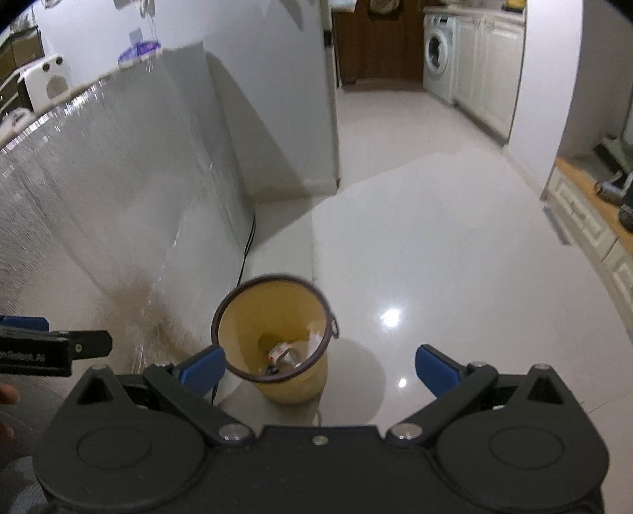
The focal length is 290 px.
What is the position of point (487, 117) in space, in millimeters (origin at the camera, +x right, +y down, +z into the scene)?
(1095, -1055, 1545)

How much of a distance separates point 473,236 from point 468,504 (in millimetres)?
1158

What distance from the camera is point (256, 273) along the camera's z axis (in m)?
1.005

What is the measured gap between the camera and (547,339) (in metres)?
0.722

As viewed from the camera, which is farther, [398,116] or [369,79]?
[369,79]

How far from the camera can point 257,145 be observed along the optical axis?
3.484 feet

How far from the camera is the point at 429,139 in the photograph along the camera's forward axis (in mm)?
1588

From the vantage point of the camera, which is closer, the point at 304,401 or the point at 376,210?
the point at 304,401

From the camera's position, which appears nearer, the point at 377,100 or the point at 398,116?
the point at 398,116

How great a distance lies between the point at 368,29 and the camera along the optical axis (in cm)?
211.7

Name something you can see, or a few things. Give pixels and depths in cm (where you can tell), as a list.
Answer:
- black cable (247, 245)
- bottle (283, 354): 63.3 cm
- low wooden platform (596, 203)

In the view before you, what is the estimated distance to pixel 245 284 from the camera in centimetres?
62.8

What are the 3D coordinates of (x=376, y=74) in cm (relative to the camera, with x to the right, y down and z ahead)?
(54.2, -207.7, 251.1)

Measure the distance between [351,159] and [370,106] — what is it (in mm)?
968

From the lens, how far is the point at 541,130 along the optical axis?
1.035 meters

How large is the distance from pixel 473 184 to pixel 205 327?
1306 millimetres

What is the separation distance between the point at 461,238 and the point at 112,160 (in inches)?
43.19

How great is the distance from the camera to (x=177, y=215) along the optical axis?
1.949ft
